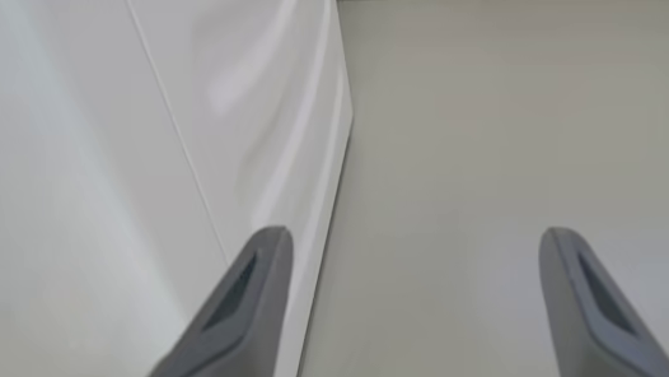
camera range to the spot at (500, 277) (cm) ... 52.6
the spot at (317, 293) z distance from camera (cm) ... 54.6
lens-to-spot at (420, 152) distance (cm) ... 65.7
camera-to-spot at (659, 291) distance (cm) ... 48.7
